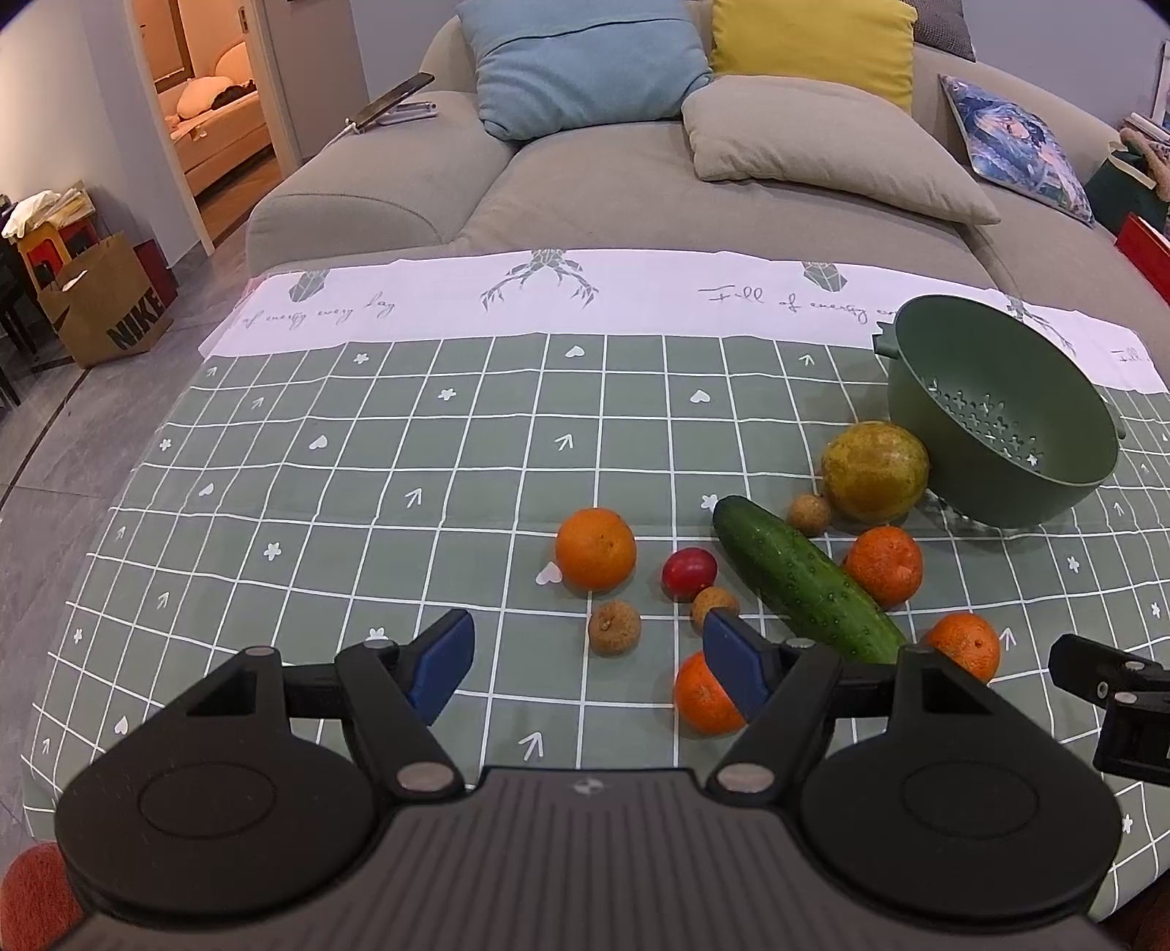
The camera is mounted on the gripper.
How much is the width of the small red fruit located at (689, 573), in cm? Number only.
3.4
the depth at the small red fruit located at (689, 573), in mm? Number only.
287
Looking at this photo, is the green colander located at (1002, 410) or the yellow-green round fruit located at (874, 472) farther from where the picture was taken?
green colander
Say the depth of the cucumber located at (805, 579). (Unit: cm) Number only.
26.6
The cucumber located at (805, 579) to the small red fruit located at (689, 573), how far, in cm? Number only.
6.2
